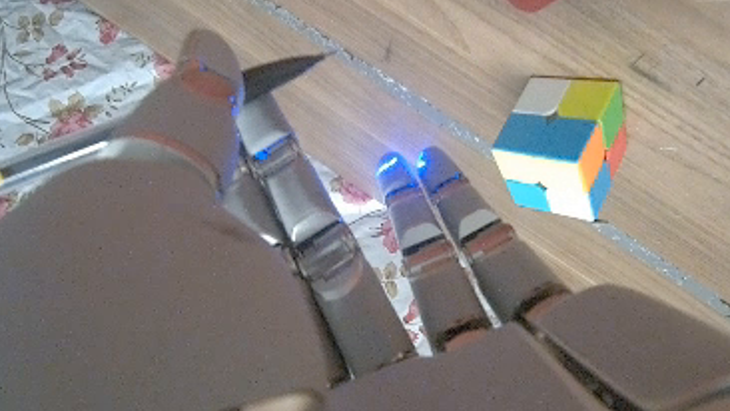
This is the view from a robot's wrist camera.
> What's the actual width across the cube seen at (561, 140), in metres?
Maybe 0.065 metres.
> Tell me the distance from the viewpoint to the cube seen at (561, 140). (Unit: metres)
Roughly 0.224 metres from the viewpoint.
